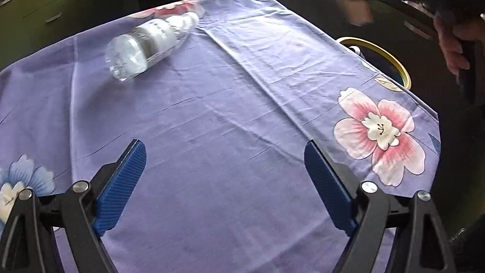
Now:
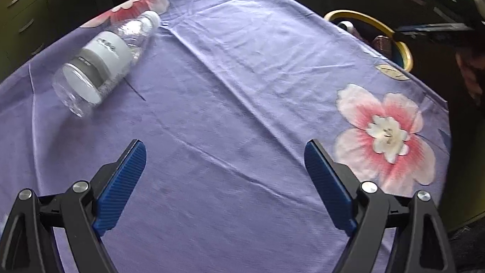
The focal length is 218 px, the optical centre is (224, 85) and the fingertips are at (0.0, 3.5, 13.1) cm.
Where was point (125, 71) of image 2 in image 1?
[168, 52]
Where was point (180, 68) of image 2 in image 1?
[213, 58]
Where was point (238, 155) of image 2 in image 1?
[256, 122]
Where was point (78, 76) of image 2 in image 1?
[133, 45]
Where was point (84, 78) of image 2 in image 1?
[138, 47]
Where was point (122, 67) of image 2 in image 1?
[167, 48]
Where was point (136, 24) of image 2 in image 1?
[179, 20]
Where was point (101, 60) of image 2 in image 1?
[153, 37]
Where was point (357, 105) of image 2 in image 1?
[355, 103]
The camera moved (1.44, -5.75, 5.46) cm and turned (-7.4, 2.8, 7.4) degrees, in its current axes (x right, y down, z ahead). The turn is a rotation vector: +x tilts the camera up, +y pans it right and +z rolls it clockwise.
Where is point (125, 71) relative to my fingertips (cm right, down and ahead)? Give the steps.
Same point in image 1: (168, 52)
Lens distortion: small
Without the rotation = (168, 52) rotated by (7.4, -2.8, -7.4) degrees = (149, 30)
Shift in y = 30 − 71 = -41 px
Pixels from centre = 30 − 85 = -55 px
Depth = (focal length × move down − pixels from centre × move ahead) ÷ shift = (218 × (-5.75) − (-55) × 5.46) ÷ (-41) = (-1253.5 − (-300.3)) ÷ (-41) = -953.2 ÷ (-41) = 23.2 cm
Right of the camera ≈ -11.4 cm
Down from the camera ≈ -1.6 cm
Offset = (right, down, depth) − fingertips = (-11.4, -1.6, 23.2) − (0.0, 3.5, 13.1) = (-11.4, -5.1, 10.1) cm
Between the fingers? no
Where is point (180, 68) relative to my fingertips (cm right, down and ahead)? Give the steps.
Same point in image 1: (213, 58)
Lens distortion: small
Without the rotation = (213, 58) rotated by (7.4, -2.8, -7.4) degrees = (197, 31)
Shift in y = 31 − 68 = -37 px
Pixels from centre = 31 − 85 = -54 px
Depth = (focal length × move down − pixels from centre × move ahead) ÷ shift = (218 × (-5.75) − (-54) × 5.46) ÷ (-37) = (-1253.5 − (-294.84)) ÷ (-37) = -958.66 ÷ (-37) = 25.9 cm
Right of the camera = (x − centre x) × depth ÷ focal length = (180 − 224) × 25.9 ÷ 218 = -5.2 cm
Down from the camera = (y − centre y) × depth ÷ focal length = (68 − 85) × 25.9 ÷ 218 = -2.0 cm
Offset = (right, down, depth) − fingertips = (-5.2, -2.0, 25.9) − (0.0, 3.5, 13.1) = (-5.2, -5.5, 12.8) cm
Between the fingers? no
